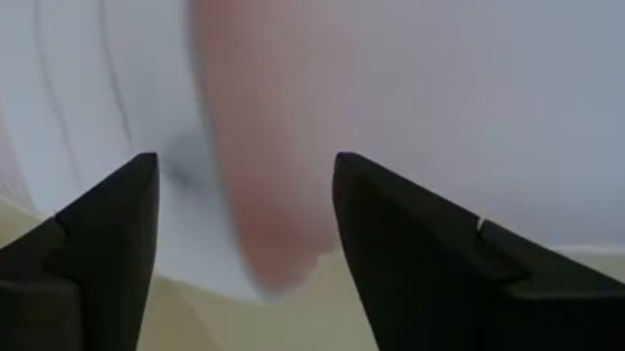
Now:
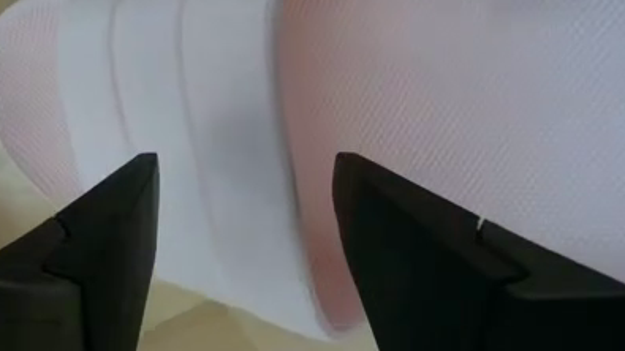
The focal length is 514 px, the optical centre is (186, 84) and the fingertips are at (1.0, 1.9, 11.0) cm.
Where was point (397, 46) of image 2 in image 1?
[319, 19]
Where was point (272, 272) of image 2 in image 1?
[205, 244]
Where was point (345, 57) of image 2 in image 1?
[270, 31]
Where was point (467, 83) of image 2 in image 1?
[385, 52]
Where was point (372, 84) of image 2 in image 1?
[297, 57]
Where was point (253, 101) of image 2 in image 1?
[175, 72]
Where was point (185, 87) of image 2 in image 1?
[108, 61]
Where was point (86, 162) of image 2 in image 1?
[23, 150]
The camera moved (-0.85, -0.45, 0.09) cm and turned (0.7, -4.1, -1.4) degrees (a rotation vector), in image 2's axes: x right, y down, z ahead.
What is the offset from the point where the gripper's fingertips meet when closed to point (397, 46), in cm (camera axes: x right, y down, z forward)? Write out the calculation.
Same point in image 1: (319, 19)
Lens distortion: small
Without the rotation = (319, 19) rotated by (-0.7, 4.1, 1.4) degrees = (360, 28)
Shift in x = 360 - 397 = -37 px
Pixels from centre = 360 - 186 = 174 px
Depth = (focal length * move right - pixels from centre * move ahead) / shift = (514 * (-0.85) - 174 * 0.09) / (-37) = (-436.9 - 15.66) / (-37) = -452.56 / (-37) = 12.2 cm
Right of the camera = (x - centre x) * depth / focal length = (397 - 186) * 12.2 / 514 = 5.0 cm
Down from the camera = (y - centre y) * depth / focal length = (46 - 84) * 12.2 / 514 = -0.9 cm
Offset = (right, down, depth) - fingertips = (5.0, -0.9, 12.2) - (1.0, 1.9, 11.0) = (4.0, -2.8, 1.2) cm
Between the fingers? no
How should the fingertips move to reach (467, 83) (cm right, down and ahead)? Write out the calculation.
Same point in image 1: (385, 52)
Lens distortion: small
Without the rotation = (385, 52) rotated by (-0.7, 4.1, 1.4) degrees = (429, 63)
Shift in x = 429 - 467 = -38 px
Pixels from centre = 429 - 186 = 243 px
Depth = (focal length * move right - pixels from centre * move ahead) / shift = (514 * (-0.85) - 243 * 0.09) / (-38) = (-436.9 - 21.87) / (-38) = -458.77 / (-38) = 12.1 cm
Right of the camera = (x - centre x) * depth / focal length = (467 - 186) * 12.1 / 514 = 6.6 cm
Down from the camera = (y - centre y) * depth / focal length = (83 - 84) * 12.1 / 514 = 0.0 cm
Offset = (right, down, depth) - fingertips = (6.6, 0.0, 12.1) - (1.0, 1.9, 11.0) = (5.6, -1.9, 1.1) cm
Between the fingers? no
